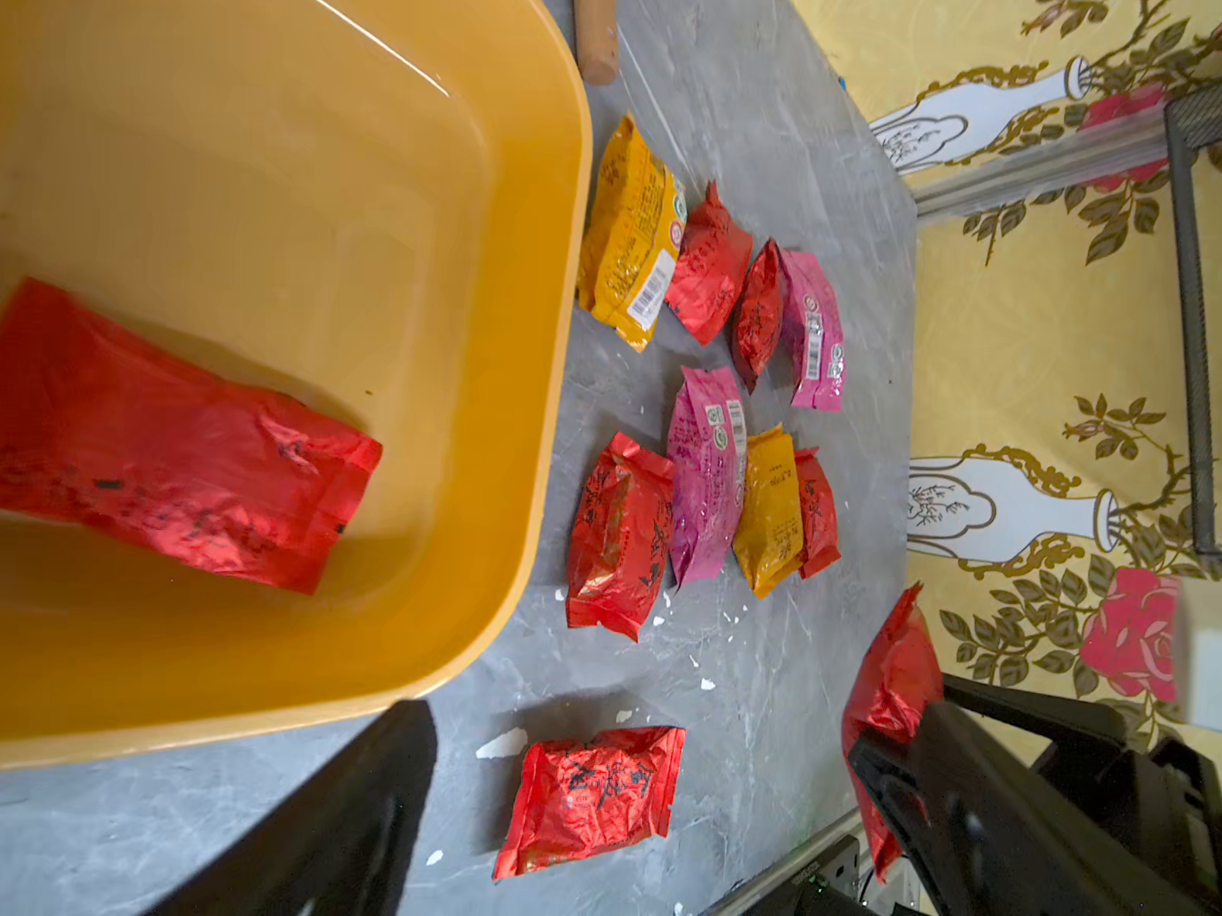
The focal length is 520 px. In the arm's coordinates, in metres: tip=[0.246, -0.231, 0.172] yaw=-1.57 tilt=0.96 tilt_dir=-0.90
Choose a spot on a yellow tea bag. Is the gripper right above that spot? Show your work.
Yellow tea bag: at (767, 540)
Going straight down, the gripper lands at: (366, 599)
Offset right in the picture ≈ 0.254 m
Offset up in the picture ≈ 0.001 m
Picture right, in the arm's axes = (cos(yaw), sin(yaw)) = (cos(-1.57), sin(-1.57)) = (0.001, -1.000)
Picture up, in the arm's axes = (-sin(yaw), cos(yaw)) = (1.000, 0.001)
Move = offset right · picture right + offset up · picture up = 0.254 · (0.001, -1.000) + 0.001 · (1.000, 0.001) = (0.001, -0.254) m
New position = tip + move = (0.246, -0.231) + (0.001, -0.254) = (0.247, -0.485) m
Length of the move = √(0.001² + (-0.254)²) = 0.254 m
Lined up (within 0.02 m)? 0.254 ≥ 0.02, so no
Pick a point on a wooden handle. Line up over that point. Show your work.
Wooden handle: at (597, 53)
Going straight down, the gripper lands at: (366, 599)
Offset right in the picture ≈ 0.102 m
Offset up in the picture ≈ 0.259 m
Picture right, in the arm's axes = (cos(yaw), sin(yaw)) = (cos(-1.57), sin(-1.57)) = (0.001, -1.000)
Picture up, in the arm's axes = (-sin(yaw), cos(yaw)) = (1.000, 0.001)
Move = offset right · picture right + offset up · picture up = 0.102 · (0.001, -1.000) + 0.259 · (1.000, 0.001) = (0.259, -0.102) m
New position = tip + move = (0.246, -0.231) + (0.259, -0.102) = (0.505, -0.333) m
Length of the move = √(0.259² + (-0.102)²) = 0.278 m
Lined up already (within 0.02 m)? 0.278 ≥ 0.02, so no
